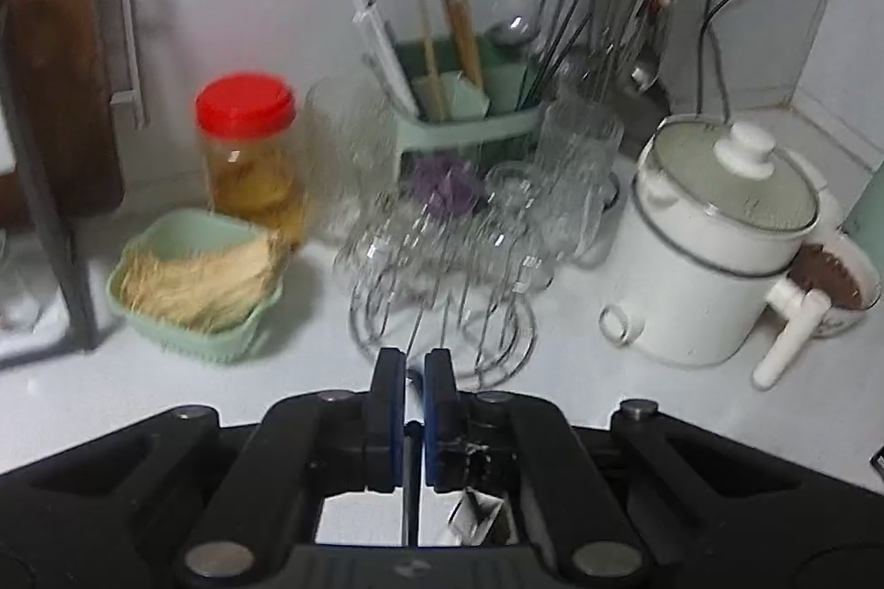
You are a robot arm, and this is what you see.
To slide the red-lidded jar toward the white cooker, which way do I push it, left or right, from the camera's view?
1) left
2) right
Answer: 2) right
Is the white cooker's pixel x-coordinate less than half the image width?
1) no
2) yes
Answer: 1) no
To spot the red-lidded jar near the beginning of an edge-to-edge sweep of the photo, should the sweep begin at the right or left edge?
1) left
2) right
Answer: 1) left
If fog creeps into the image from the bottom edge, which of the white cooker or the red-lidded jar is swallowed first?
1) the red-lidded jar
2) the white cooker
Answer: 2) the white cooker
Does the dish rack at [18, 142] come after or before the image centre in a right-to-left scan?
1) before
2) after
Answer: 2) after
